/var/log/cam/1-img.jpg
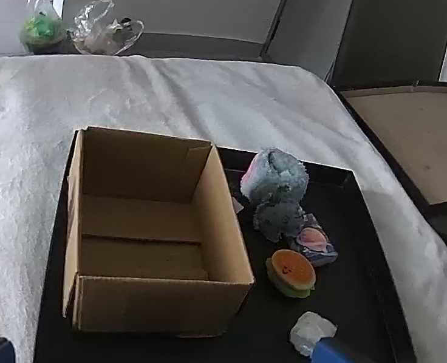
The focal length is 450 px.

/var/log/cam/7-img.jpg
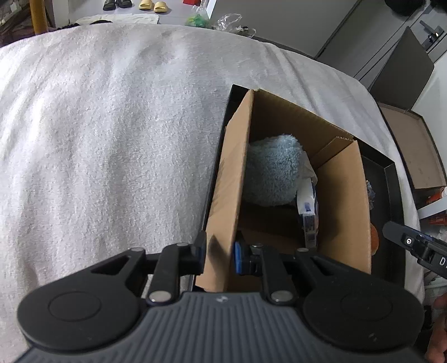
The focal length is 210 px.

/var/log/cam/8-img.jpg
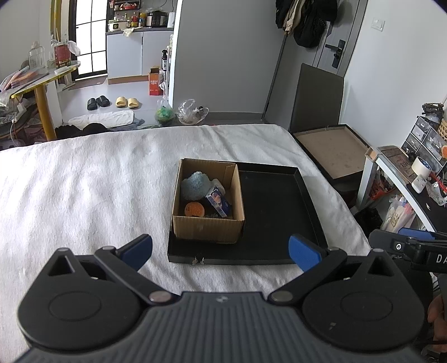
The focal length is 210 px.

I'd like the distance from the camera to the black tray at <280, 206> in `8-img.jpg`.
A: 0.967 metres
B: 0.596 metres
B

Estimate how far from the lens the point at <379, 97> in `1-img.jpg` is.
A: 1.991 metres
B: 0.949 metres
B

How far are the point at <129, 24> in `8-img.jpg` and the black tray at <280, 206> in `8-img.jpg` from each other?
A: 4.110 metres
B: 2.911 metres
B

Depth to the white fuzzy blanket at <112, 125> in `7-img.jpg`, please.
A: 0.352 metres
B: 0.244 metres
B

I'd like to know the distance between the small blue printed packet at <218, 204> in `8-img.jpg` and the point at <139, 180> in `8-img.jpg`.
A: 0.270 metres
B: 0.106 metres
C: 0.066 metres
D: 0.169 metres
A

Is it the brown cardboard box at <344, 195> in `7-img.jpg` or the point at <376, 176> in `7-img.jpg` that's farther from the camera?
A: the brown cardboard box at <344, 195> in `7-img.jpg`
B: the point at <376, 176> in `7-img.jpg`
B

